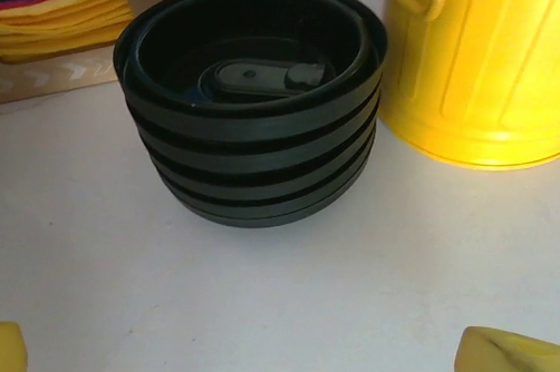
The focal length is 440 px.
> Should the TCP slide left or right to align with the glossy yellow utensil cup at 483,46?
right
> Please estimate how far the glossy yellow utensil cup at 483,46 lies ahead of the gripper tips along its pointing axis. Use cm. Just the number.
7
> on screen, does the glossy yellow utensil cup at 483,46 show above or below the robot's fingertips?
above
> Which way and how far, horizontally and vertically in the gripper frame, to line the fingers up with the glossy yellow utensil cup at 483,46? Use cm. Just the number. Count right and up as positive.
7, 5
